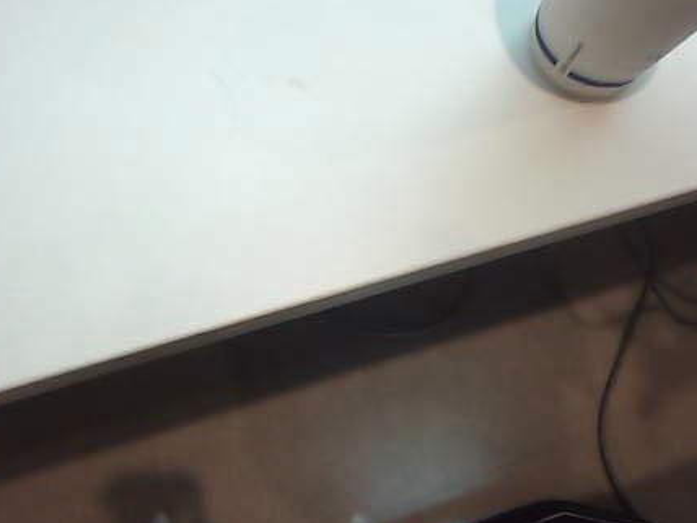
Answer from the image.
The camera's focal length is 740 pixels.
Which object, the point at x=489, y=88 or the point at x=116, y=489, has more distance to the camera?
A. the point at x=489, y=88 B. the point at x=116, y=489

B. the point at x=116, y=489

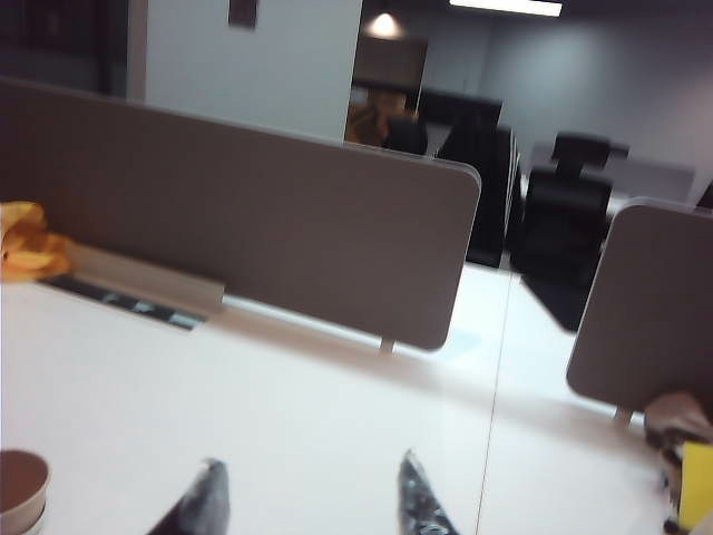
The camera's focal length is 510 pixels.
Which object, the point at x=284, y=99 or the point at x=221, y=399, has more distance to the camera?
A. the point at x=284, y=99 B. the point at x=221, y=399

A. the point at x=284, y=99

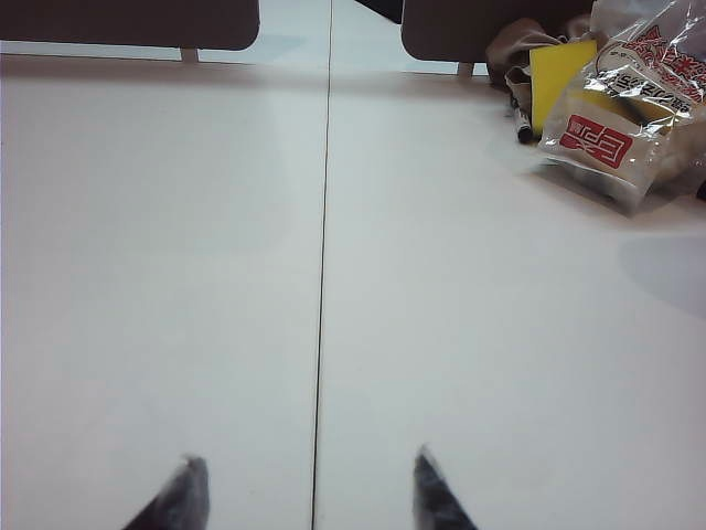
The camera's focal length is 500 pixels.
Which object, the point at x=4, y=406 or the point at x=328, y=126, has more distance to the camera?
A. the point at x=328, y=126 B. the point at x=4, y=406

A. the point at x=328, y=126

